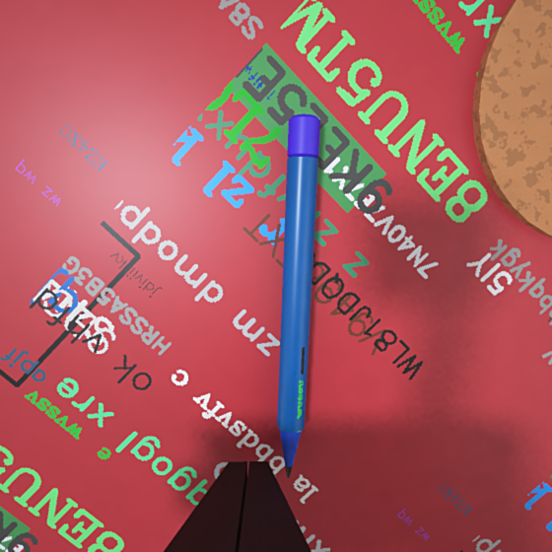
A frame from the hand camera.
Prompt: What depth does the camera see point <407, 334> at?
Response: Approx. 13.6cm.

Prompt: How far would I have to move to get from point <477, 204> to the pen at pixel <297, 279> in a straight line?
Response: Approx. 7.0cm.

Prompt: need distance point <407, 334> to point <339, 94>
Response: Approx. 8.8cm.

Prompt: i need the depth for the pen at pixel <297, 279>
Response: Approx. 12.1cm.

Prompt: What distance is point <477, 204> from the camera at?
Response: Approx. 12.9cm.

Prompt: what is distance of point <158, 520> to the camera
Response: Approx. 14.6cm.

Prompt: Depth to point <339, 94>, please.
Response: Approx. 12.2cm.

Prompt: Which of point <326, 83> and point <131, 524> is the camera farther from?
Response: Point <131, 524>.

